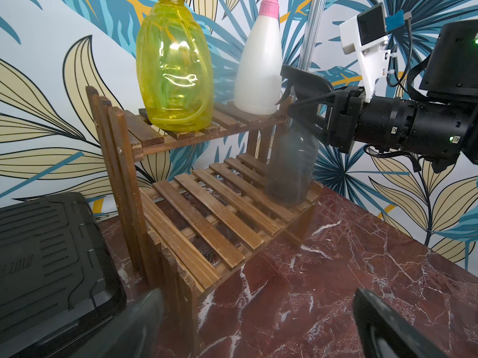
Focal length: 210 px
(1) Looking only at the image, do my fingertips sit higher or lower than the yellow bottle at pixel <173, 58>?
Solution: lower
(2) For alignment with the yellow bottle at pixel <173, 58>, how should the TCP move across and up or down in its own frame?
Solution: left: 8.5 centimeters, up: 9.8 centimeters
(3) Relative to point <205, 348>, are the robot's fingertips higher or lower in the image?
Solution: higher
